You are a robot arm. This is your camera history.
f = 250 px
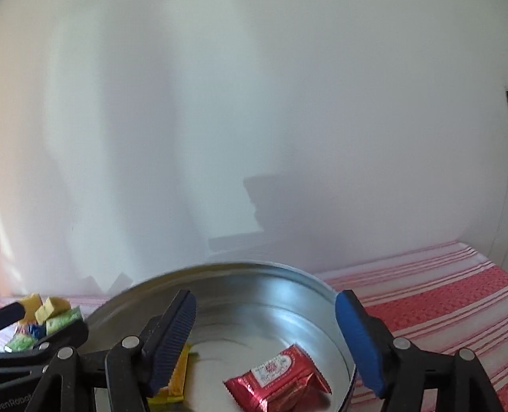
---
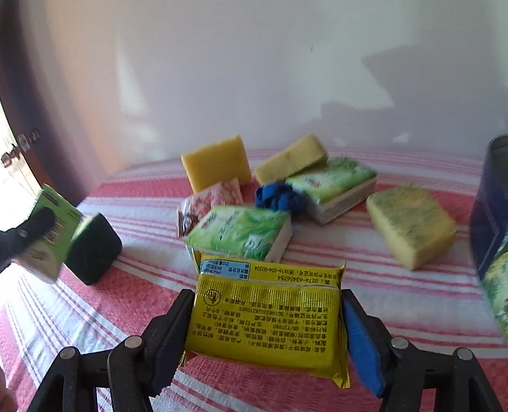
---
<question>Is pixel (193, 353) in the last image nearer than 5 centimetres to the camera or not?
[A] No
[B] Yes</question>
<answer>A</answer>
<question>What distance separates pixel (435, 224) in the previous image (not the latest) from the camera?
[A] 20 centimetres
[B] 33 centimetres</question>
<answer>B</answer>
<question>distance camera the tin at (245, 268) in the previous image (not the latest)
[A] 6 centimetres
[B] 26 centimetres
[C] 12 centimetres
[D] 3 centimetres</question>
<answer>B</answer>
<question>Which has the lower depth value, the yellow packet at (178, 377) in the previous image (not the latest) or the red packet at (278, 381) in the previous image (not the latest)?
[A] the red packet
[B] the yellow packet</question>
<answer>A</answer>
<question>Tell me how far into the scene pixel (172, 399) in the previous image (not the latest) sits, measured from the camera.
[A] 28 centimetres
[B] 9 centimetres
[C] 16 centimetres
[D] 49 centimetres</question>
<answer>C</answer>
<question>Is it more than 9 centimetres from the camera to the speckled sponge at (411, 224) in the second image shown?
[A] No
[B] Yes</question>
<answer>B</answer>
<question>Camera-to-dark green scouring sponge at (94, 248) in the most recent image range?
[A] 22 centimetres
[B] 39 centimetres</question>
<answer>A</answer>
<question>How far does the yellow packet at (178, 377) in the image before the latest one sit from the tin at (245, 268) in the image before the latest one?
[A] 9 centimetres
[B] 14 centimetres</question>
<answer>B</answer>
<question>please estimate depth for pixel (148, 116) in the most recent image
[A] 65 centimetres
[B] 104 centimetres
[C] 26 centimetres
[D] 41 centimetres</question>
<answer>D</answer>
